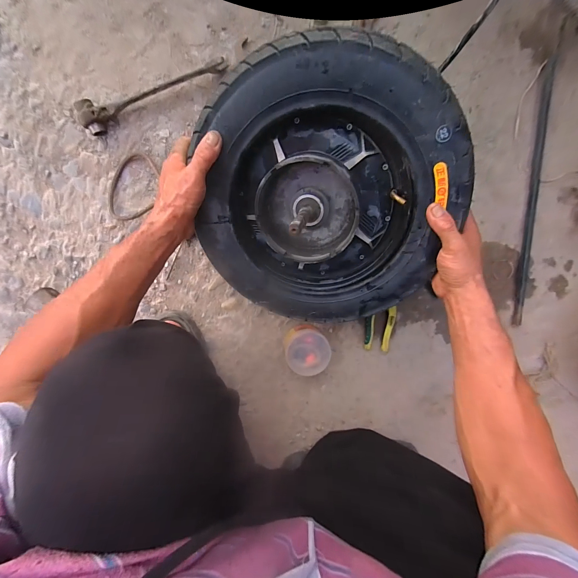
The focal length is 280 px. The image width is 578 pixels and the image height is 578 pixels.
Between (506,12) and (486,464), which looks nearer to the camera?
(486,464)

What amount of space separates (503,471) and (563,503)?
0.147 feet

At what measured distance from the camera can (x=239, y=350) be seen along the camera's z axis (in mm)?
571

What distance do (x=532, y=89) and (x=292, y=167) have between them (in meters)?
0.521

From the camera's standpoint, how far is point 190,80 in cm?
50.2

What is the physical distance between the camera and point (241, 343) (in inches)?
22.44

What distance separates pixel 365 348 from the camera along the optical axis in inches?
22.38

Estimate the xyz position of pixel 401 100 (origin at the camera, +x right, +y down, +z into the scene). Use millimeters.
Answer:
(120, -201, 295)

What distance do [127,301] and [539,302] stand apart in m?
0.755

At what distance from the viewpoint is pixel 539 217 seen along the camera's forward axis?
0.545 m

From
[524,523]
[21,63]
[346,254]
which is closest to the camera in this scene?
[524,523]

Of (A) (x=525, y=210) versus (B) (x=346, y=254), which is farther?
(A) (x=525, y=210)

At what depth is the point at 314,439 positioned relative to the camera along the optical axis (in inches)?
22.65

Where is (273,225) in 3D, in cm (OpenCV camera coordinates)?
(-2.4, -9.7, 42.8)

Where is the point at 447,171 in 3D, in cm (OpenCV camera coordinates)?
(18.5, -13.7, 32.4)

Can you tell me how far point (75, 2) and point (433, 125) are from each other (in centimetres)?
65.8

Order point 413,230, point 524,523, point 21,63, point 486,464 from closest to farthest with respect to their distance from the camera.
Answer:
1. point 524,523
2. point 486,464
3. point 413,230
4. point 21,63

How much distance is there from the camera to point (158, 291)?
1.824ft

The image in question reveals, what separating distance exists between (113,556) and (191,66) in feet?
2.182

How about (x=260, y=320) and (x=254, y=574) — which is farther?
(x=260, y=320)

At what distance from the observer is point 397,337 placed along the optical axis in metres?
0.574

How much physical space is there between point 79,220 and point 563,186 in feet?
3.129

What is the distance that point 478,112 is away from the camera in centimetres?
52.7
